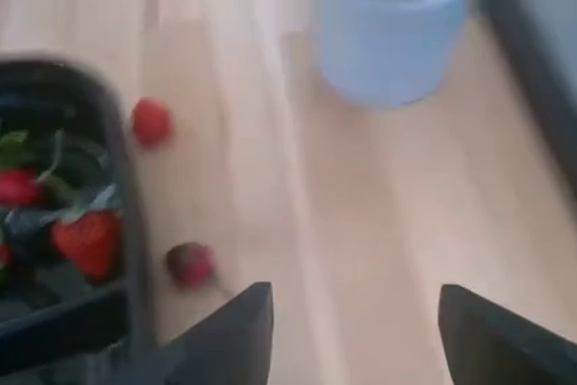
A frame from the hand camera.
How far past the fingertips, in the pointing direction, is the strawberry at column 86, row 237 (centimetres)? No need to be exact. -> 11 cm along the approach axis.
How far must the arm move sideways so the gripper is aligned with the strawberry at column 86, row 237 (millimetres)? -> It's 122 mm to the left.
